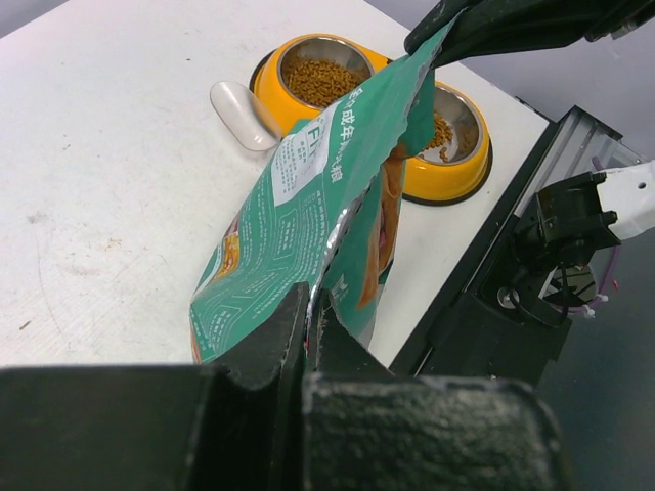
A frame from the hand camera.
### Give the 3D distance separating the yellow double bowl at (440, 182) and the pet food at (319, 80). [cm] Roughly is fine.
24 cm

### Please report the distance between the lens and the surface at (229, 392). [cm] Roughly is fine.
4 cm

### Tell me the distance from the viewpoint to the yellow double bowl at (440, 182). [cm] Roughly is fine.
54 cm

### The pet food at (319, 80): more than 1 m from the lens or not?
No

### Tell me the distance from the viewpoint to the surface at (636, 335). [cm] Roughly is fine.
54 cm

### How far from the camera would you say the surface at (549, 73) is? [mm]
653 mm

